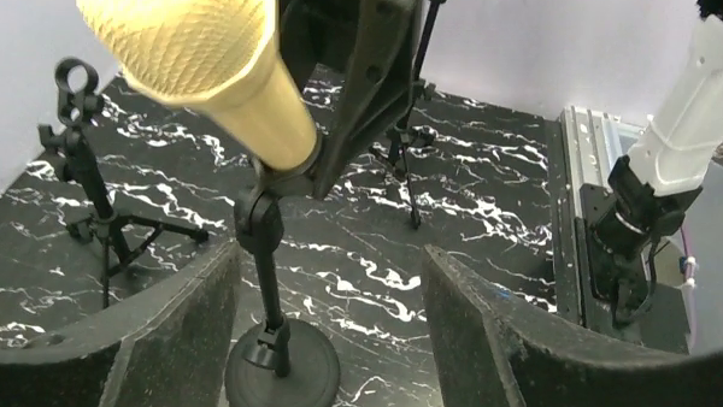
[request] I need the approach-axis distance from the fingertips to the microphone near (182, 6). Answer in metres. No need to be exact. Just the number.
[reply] 0.03
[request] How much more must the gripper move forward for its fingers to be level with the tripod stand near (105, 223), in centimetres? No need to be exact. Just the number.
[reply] 20
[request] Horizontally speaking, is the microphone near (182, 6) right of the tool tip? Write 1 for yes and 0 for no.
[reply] 0
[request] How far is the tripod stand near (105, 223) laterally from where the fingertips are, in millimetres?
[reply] 227 left
